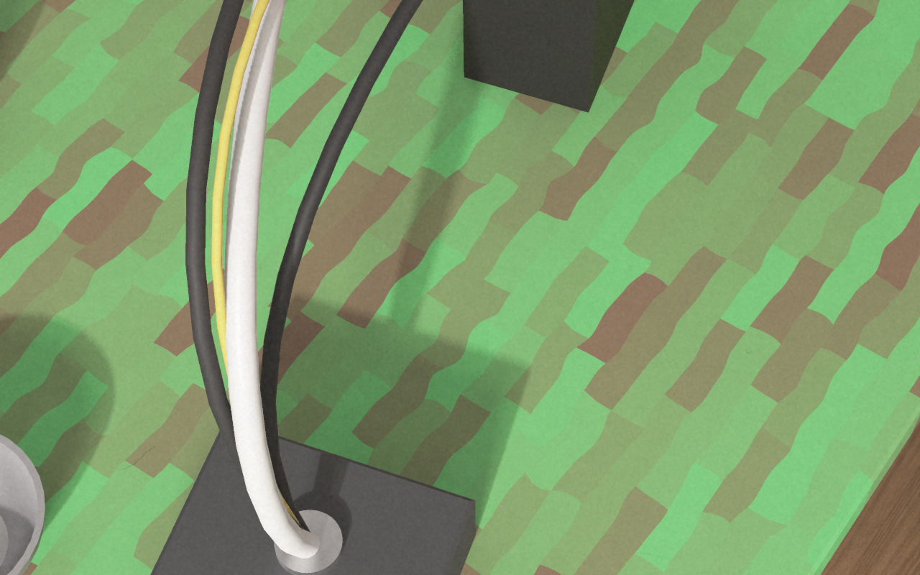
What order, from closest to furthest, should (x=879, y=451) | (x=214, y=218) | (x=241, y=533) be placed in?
(x=214, y=218)
(x=241, y=533)
(x=879, y=451)

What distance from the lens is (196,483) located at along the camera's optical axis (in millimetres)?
773

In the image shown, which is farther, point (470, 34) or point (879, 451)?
point (470, 34)

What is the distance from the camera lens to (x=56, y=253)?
87.5cm

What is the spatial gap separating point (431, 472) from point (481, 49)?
209 millimetres

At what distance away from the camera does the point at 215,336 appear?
0.851 meters

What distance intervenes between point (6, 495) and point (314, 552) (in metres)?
0.144

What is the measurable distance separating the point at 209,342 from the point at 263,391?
56 millimetres

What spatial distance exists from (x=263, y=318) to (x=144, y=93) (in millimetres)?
142

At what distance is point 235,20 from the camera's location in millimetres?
636

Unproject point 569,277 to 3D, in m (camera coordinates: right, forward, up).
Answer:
(0.049, 0.866, 0.005)

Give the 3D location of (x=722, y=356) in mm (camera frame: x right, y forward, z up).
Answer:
(116, 843, -31)

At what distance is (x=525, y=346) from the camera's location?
847 mm

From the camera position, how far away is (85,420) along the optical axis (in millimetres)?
830

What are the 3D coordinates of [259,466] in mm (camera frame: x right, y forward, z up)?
(-70, 672, -63)

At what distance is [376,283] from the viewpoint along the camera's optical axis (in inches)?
34.05

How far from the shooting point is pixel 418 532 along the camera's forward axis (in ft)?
2.494

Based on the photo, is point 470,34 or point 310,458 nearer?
point 310,458

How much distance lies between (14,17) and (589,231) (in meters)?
0.308

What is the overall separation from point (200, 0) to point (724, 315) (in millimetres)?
307

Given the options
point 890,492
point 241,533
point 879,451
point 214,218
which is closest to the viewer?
point 214,218

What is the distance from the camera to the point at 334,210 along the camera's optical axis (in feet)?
2.905

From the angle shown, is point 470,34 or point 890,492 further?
point 890,492
